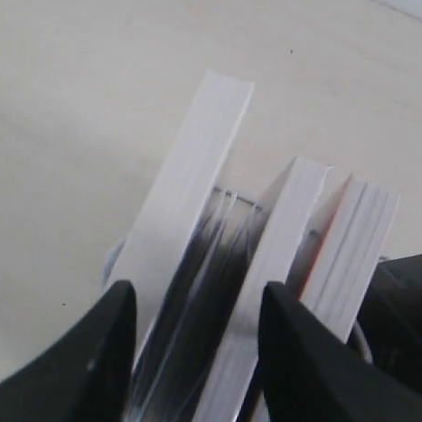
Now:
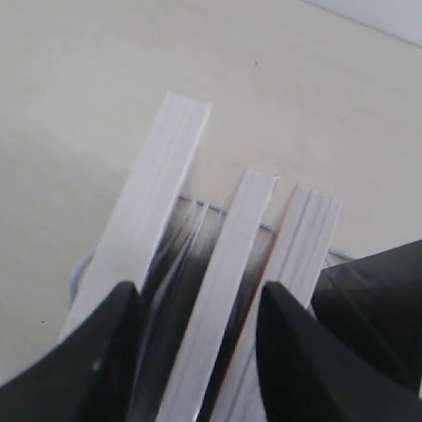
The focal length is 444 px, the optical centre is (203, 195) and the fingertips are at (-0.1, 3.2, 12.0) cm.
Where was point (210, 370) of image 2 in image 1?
[251, 372]
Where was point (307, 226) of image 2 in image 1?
[361, 221]
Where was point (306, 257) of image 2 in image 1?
[359, 255]
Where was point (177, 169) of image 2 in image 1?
[216, 153]
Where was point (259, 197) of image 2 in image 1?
[310, 188]
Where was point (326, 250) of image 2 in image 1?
[381, 248]
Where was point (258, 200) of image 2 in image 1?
[309, 191]
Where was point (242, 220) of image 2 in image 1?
[291, 212]
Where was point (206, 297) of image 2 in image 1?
[250, 291]
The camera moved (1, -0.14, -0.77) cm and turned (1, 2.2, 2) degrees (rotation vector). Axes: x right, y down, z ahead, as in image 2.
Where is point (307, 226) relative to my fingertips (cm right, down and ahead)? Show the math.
In image 1: (361, 221)
Lens distortion: small
With the camera's turn undone = (361, 221) rotated by (-1, -2.2, -2) degrees = (343, 223)
Parallax in x = 343 - 307 = 36 px
Pixels from centre = 343 - 203 = 140 px
Depth = (focal length × move right - pixels from centre × move ahead) / parallax = (444 × 1 - 140 × (-0.77)) / 36 = (444 - (-107.8)) / 36 = 551.8 / 36 = 15.3 cm
Right of the camera = (x - centre x) × depth / focal length = (307 - 203) × 15.3 / 444 = 3.6 cm
Down from the camera = (y - centre y) × depth / focal length = (226 - 195) × 15.3 / 444 = 1.1 cm
Offset = (right, down, depth) - fingertips = (3.6, 1.1, 15.3) - (-0.1, 3.2, 12.0) = (3.7, -2.1, 3.3) cm
If I closed now, would that point be between the fingertips? no
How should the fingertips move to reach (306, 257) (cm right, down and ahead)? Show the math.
In image 1: (359, 255)
Lens distortion: small
With the camera's turn undone = (359, 255) rotated by (-1, -2.2, -2) degrees = (343, 257)
Parallax in x = 343 - 306 = 37 px
Pixels from centre = 343 - 203 = 140 px
Depth = (focal length × move right - pixels from centre × move ahead) / parallax = (444 × 1 - 140 × (-0.77)) / 37 = (444 - (-107.8)) / 37 = 551.8 / 37 = 14.9 cm
Right of the camera = (x - centre x) × depth / focal length = (306 - 203) × 14.9 / 444 = 3.5 cm
Down from the camera = (y - centre y) × depth / focal length = (257 - 195) × 14.9 / 444 = 2.1 cm
Offset = (right, down, depth) - fingertips = (3.5, 2.1, 14.9) - (-0.1, 3.2, 12.0) = (3.6, -1.1, 2.9) cm
If I closed now, would that point be between the fingertips? no
